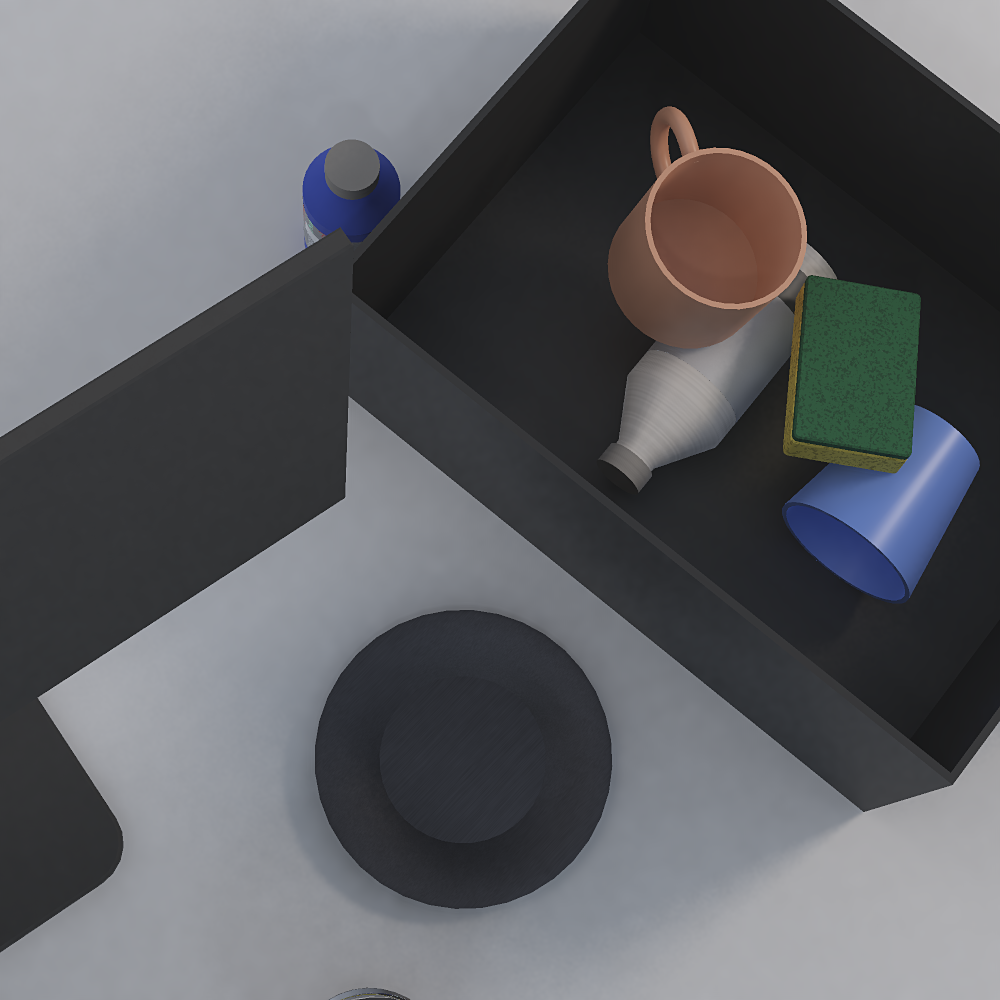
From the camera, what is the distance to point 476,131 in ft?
3.474

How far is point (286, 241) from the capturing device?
1.207m

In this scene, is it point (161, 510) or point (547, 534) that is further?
point (547, 534)

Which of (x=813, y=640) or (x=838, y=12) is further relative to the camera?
(x=813, y=640)

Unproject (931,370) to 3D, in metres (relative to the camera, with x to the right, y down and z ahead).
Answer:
(0.260, -0.078, 1.218)

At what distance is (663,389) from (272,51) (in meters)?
0.328

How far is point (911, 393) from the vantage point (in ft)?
3.632

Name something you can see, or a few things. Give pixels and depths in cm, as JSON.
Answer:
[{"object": "plate", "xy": [463, 759], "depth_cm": 114.1}, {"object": "cup", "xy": [885, 511], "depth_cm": 110.7}]

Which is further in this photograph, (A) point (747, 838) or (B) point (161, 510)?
(A) point (747, 838)

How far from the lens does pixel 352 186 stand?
3.599ft

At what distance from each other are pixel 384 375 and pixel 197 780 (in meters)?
0.251

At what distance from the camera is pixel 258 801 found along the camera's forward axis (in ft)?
3.707

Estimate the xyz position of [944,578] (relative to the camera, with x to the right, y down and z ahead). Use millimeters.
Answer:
(262, 46, 1189)

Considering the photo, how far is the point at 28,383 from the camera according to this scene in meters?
1.174

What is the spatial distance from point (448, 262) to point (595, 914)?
391 mm

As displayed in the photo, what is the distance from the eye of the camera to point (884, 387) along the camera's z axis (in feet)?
3.630

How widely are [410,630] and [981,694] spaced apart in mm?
316

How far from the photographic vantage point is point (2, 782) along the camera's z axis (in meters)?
1.111
